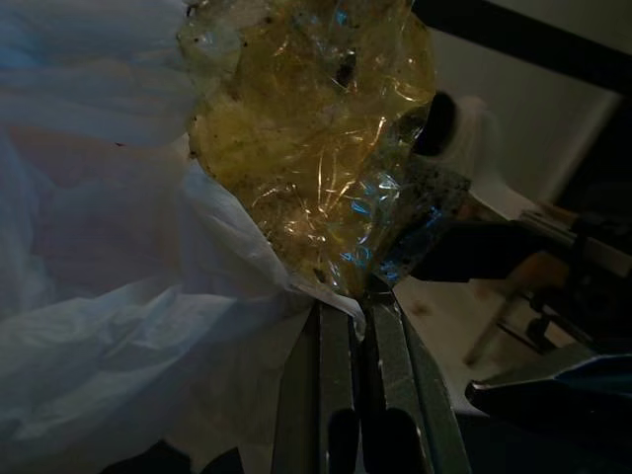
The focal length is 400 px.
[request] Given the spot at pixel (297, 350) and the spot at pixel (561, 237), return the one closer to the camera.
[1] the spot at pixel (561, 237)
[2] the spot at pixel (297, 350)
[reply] [2]
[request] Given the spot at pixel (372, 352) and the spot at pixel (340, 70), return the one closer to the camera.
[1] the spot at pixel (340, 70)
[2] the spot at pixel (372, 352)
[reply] [2]
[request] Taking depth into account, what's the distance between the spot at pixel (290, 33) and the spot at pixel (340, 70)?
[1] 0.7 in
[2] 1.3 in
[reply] [1]
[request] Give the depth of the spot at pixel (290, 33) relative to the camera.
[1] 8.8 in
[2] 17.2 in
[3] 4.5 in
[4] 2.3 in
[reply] [3]
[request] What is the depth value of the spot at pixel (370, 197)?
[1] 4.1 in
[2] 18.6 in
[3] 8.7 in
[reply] [1]
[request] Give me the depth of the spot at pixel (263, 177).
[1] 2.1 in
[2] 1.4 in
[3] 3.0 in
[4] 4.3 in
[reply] [4]
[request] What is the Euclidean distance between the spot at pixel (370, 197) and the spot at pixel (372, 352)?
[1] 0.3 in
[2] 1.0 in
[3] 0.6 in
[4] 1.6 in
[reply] [4]
